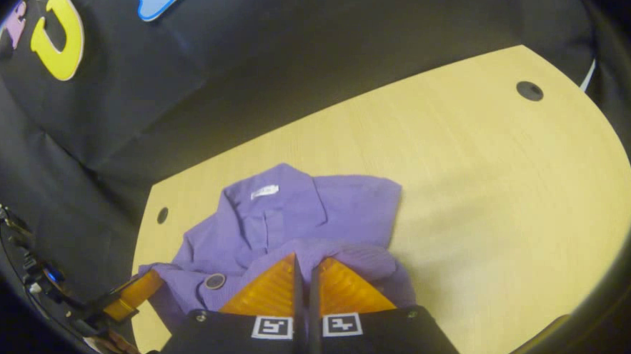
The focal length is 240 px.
The camera depth at the point at (344, 135) is 15.4 inches.
The camera depth at the point at (195, 218) is 17.6 inches.
The camera depth at the point at (236, 205) is 15.3 inches.
The camera depth at the point at (482, 81) is 12.1 inches.
The camera depth at the point at (469, 245) is 8.3 inches.
